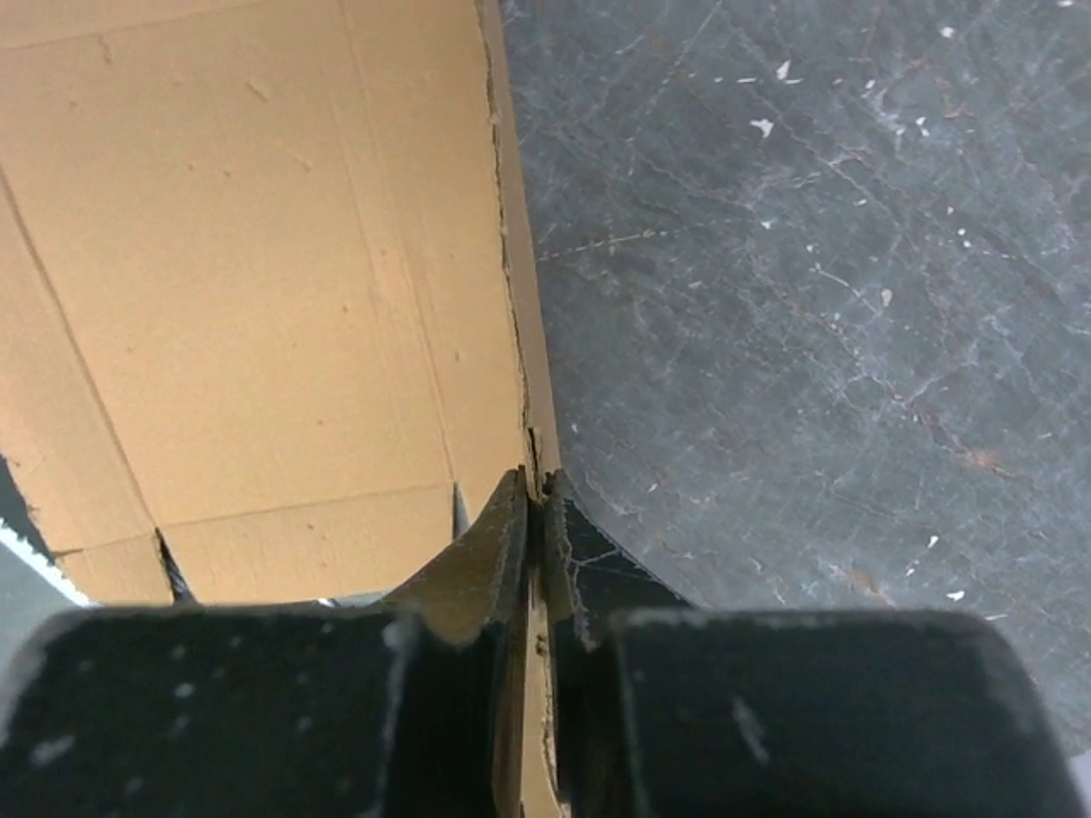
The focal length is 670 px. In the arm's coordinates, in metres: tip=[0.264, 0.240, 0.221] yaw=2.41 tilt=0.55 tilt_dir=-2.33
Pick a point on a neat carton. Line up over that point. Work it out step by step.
Neat carton: at (270, 328)
Where the gripper would land: (533, 310)
Offset right in the picture ≈ -0.136 m
Offset up in the picture ≈ -0.007 m
Picture right, in the arm's axes = (cos(yaw), sin(yaw)) = (cos(2.41), sin(2.41)) = (-0.744, 0.668)
Picture up, in the arm's axes = (-sin(yaw), cos(yaw)) = (-0.668, -0.744)
Move = offset right × picture right + offset up × picture up = -0.136 × (-0.744, 0.668) + (-0.007) × (-0.668, -0.744) = (0.106, -0.086) m
Goal = tip + move = (0.264, 0.240) + (0.106, -0.086) = (0.370, 0.154) m
Length of the move = √(0.106² + (-0.086)²) = 0.136 m
Already lined up (within 0.02 m)? 0.136 ≥ 0.02, so no
